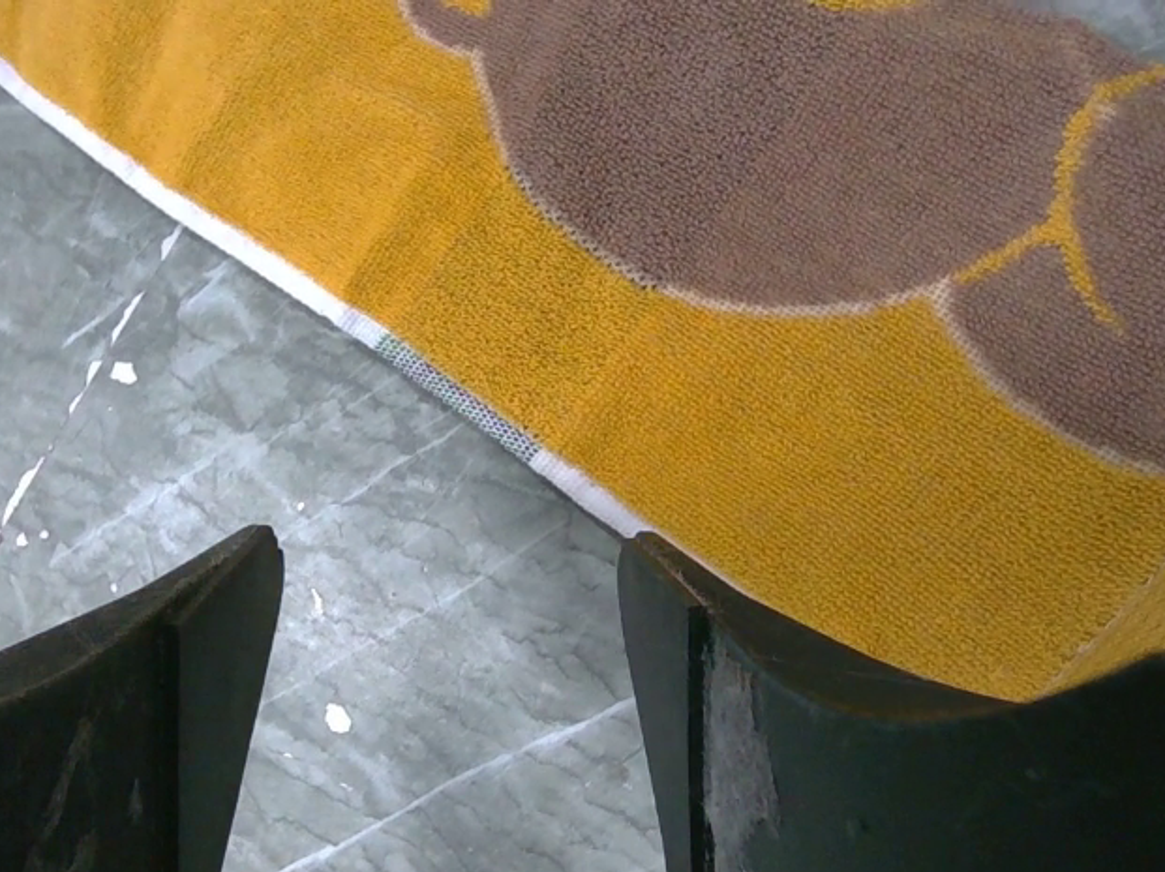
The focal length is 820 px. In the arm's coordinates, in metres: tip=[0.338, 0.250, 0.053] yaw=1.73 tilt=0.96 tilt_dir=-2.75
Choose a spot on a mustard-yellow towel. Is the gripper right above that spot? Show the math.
Mustard-yellow towel: at (811, 257)
Going straight down, the gripper lands at: (515, 535)
Offset right in the picture ≈ 0.066 m
Offset up in the picture ≈ 0.059 m
Picture right, in the arm's axes = (cos(yaw), sin(yaw)) = (cos(1.73), sin(1.73)) = (-0.159, 0.987)
Picture up, in the arm's axes = (-sin(yaw), cos(yaw)) = (-0.987, -0.159)
Move = offset right × picture right + offset up × picture up = 0.066 × (-0.159, 0.987) + 0.059 × (-0.987, -0.159) = (-0.069, 0.056) m
Goal = tip + move = (0.338, 0.250) + (-0.069, 0.056) = (0.269, 0.306) m
Length of the move = √((-0.069)² + 0.056²) = 0.089 m
Lined up (within 0.02 m)? 0.089 ≥ 0.02, so no
